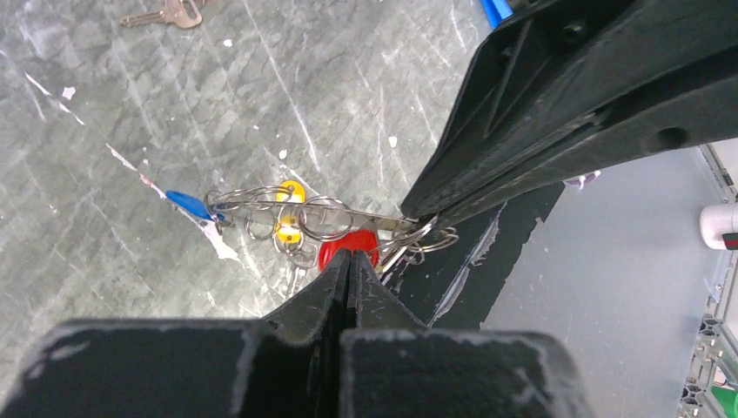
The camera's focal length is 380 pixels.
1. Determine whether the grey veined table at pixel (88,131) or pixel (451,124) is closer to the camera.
Pixel (451,124).
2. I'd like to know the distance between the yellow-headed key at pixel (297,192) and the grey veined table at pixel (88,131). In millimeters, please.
144 mm.
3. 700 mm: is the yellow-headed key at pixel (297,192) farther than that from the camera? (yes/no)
No.
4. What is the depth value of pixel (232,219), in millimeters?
278 mm.
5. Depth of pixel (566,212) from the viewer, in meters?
0.459 m.
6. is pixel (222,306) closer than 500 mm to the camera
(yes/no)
Yes.
